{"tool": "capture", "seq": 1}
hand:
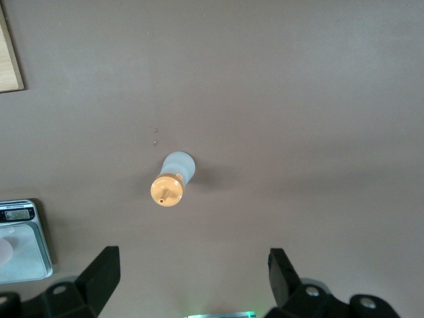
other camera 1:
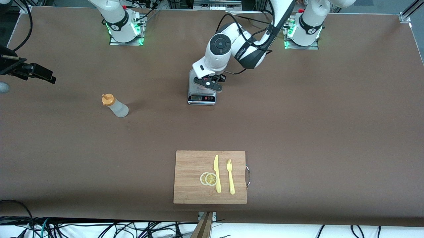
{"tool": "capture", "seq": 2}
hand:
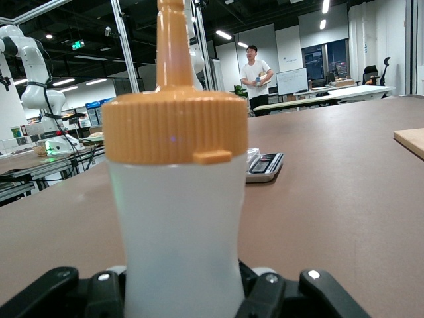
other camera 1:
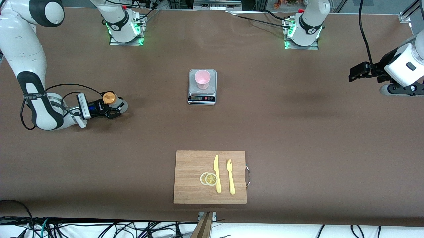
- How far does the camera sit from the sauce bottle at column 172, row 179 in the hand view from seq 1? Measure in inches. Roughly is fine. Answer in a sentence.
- The camera is 16 in from the sauce bottle at column 172, row 179 in the hand view from seq 1.
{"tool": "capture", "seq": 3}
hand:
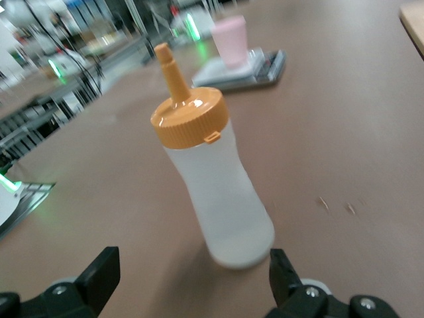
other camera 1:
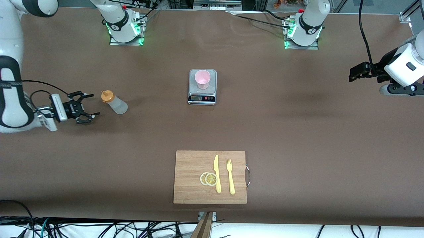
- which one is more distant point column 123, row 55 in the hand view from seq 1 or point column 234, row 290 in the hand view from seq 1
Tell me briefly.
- Point column 234, row 290 in the hand view from seq 1.
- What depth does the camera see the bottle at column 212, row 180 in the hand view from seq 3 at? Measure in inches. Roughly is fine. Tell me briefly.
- That's 7 in.
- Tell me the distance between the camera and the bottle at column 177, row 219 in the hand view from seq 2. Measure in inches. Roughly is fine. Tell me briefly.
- Estimated at 3 in.
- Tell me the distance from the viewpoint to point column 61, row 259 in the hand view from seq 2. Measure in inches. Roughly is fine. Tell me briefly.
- I'd estimate 12 in.
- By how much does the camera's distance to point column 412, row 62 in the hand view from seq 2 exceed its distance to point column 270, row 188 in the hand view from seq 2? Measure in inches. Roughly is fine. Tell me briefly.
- by 42 in
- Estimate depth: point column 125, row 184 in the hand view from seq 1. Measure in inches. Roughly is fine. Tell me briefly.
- Estimated at 23 in.
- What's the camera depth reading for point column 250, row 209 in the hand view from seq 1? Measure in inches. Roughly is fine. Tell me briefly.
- It's 23 in away.
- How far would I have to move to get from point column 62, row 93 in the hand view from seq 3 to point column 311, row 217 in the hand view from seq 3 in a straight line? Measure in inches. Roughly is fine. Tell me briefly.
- Just about 64 in.
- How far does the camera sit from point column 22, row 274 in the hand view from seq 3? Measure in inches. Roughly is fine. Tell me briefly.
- 13 in from the camera.
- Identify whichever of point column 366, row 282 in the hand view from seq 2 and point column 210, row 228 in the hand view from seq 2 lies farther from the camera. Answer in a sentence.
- My answer is point column 366, row 282 in the hand view from seq 2.
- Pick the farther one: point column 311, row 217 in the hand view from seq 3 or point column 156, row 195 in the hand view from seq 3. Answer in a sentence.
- Point column 156, row 195 in the hand view from seq 3 is more distant.
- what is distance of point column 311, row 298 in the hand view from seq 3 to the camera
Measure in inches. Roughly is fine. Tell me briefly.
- Close to 4 in.
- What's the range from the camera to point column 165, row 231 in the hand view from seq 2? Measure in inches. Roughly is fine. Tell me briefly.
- About 3 in from the camera.
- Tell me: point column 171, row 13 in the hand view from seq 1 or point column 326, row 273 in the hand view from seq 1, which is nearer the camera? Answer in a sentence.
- It's point column 171, row 13 in the hand view from seq 1.
